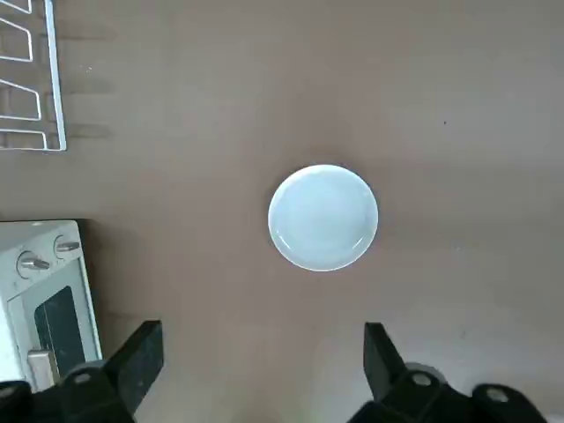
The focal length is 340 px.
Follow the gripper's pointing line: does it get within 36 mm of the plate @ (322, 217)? no
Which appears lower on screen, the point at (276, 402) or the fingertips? the point at (276, 402)
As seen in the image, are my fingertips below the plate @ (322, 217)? yes
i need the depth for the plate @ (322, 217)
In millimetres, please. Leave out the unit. 596
